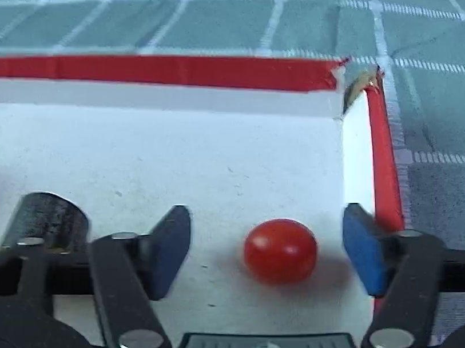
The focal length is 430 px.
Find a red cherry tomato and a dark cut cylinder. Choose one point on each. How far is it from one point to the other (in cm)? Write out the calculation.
Red cherry tomato: pixel (279, 249), depth ~ 13.3 cm
Dark cut cylinder: pixel (47, 220), depth ~ 13.5 cm
Offset in the image plane ~ 8.2 cm
Depth offset = 13.5 - 13.3 = 0.2 cm
Straight-line distance = sqrt(offset in the image plane**2 + depth offset**2) = sqrt(8.2**2 + 0.2**2) = 8.2 cm
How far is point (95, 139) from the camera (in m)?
0.232
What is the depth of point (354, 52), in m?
0.315
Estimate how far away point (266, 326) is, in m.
0.145
